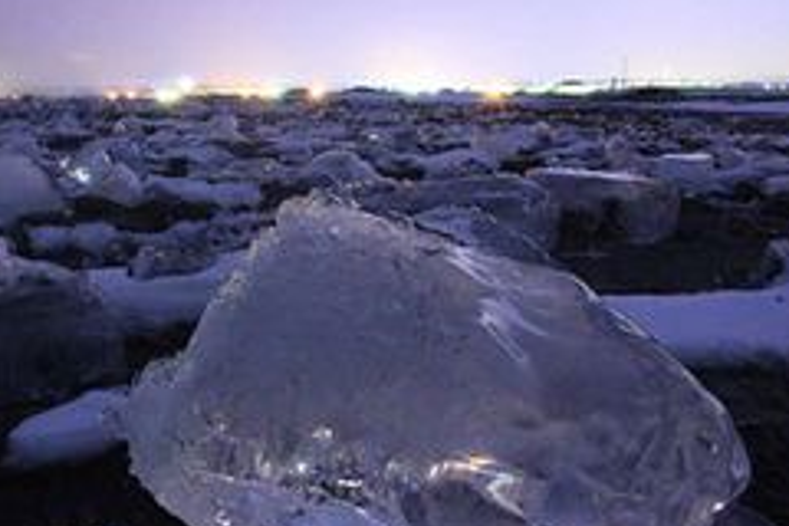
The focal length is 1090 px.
the ice shard located at <438, 435> depth (from camera):
92.0 cm.
measured depth of the point at <359, 412>:
94.9 cm.
the point at <596, 402> z distance from camera:
92.9 cm.
the point at <619, 445> depth (from camera):
90.9 cm.
